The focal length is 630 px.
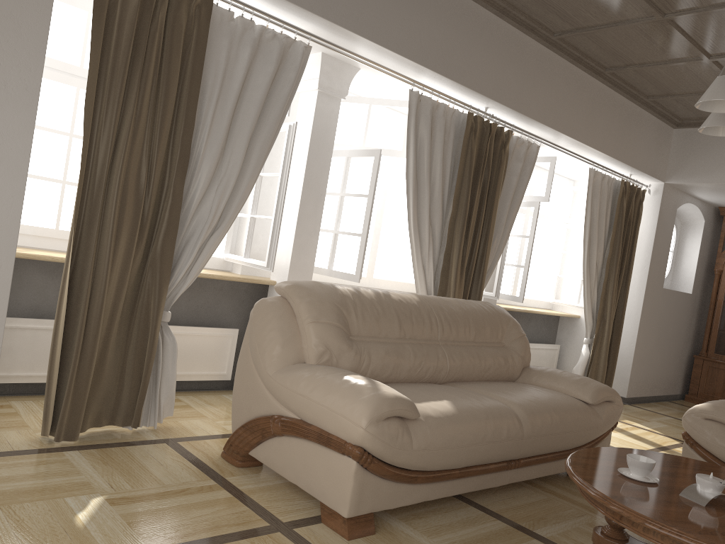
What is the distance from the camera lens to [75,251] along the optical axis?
288cm

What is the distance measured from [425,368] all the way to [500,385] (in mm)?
509

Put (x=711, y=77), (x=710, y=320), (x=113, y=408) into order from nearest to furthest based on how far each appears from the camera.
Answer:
(x=113, y=408) < (x=711, y=77) < (x=710, y=320)

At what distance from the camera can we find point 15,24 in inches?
96.9

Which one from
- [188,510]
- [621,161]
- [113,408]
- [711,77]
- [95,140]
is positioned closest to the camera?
[188,510]

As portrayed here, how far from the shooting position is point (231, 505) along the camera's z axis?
2.50m

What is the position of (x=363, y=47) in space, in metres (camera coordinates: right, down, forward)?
(0.01, -1.35, 3.77)

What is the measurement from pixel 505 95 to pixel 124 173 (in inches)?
110

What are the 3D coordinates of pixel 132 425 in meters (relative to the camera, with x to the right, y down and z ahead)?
(-1.13, 0.75, 3.08)

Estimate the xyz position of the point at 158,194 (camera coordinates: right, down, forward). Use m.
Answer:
(-1.01, -0.39, 3.12)

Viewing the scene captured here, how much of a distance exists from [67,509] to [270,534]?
0.73 meters

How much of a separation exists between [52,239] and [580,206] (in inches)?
217

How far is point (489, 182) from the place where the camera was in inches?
187

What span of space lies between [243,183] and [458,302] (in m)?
1.45

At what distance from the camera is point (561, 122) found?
5.04 metres

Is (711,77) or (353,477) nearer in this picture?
(353,477)

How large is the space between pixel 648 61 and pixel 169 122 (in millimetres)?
3730

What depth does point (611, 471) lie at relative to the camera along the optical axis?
2456mm

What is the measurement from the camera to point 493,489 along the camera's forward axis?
3.19 meters

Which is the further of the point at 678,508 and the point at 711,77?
the point at 711,77

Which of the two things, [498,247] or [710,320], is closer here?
[498,247]

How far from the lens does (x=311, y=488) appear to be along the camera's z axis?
8.29 ft

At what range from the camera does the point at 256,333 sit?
2.96m
